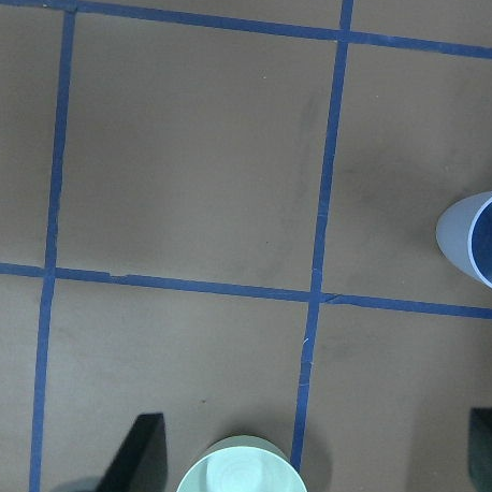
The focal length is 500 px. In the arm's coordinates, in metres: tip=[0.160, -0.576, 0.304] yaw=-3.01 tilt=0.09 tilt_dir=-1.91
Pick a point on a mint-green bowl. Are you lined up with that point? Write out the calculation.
Mint-green bowl: pixel (242, 473)
Spot straight below the gripper: (280, 298)
Error right in the picture ≈ -0.040 m
Error up in the picture ≈ -0.167 m
Picture right, in the arm's axes = (cos(yaw), sin(yaw)) = (cos(-3.01), sin(-3.01)) = (-0.991, -0.131)
Picture up, in the arm's axes = (-sin(yaw), cos(yaw)) = (0.131, -0.991)
Move = error right · picture right + error up · picture up = -0.040 · (-0.991, -0.131) + (-0.167) · (0.131, -0.991) = (0.018, 0.171) m
New position = tip + move = (0.160, -0.576) + (0.018, 0.171) = (0.178, -0.405) m
Distance to move = √(0.018² + 0.171²) = 0.172 m
Lined up (within 0.02 m)? 0.172 ≥ 0.02, so no
